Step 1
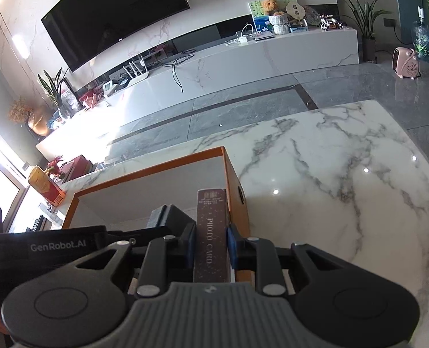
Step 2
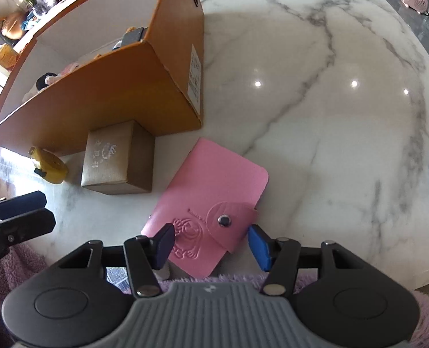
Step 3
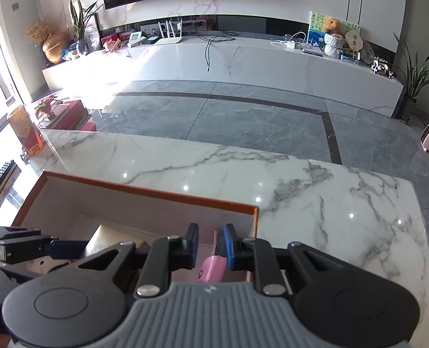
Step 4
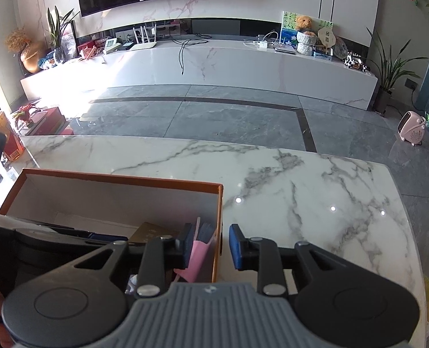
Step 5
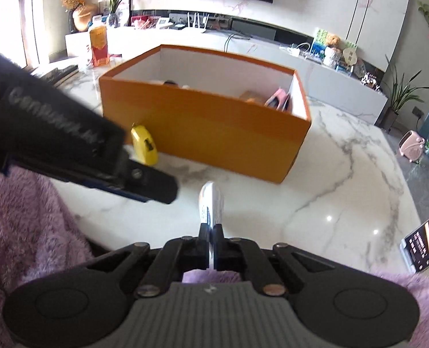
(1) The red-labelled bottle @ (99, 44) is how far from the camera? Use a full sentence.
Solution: Looking through the camera, the red-labelled bottle @ (99, 44) is about 531 mm away.
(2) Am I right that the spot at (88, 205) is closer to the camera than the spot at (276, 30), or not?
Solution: yes
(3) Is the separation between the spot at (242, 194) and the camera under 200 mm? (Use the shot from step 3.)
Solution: no
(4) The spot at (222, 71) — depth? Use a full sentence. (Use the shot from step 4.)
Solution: The spot at (222, 71) sits 1402 mm from the camera.
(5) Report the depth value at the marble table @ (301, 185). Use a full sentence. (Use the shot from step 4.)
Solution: The z-distance from the camera to the marble table @ (301, 185) is 352 mm.
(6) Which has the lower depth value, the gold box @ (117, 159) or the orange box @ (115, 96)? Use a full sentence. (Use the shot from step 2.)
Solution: Of the orange box @ (115, 96) and the gold box @ (117, 159), the one nearer the lens is the orange box.
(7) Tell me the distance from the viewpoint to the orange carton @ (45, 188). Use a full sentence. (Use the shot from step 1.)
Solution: The orange carton @ (45, 188) sits 518 mm from the camera.
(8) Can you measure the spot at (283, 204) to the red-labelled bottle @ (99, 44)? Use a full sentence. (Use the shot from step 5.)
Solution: A straight line from the spot at (283, 204) to the red-labelled bottle @ (99, 44) would be 707 mm long.
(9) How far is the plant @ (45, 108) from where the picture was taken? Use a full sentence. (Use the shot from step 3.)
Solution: The plant @ (45, 108) sits 654 mm from the camera.
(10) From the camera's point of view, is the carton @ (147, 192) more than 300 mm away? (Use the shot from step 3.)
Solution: no
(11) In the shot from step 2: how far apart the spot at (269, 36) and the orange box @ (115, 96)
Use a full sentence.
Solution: Measured point to point, the spot at (269, 36) and the orange box @ (115, 96) are 201 mm apart.
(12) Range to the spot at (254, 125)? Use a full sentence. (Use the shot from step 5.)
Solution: Measured from the camera, the spot at (254, 125) is 254 mm away.
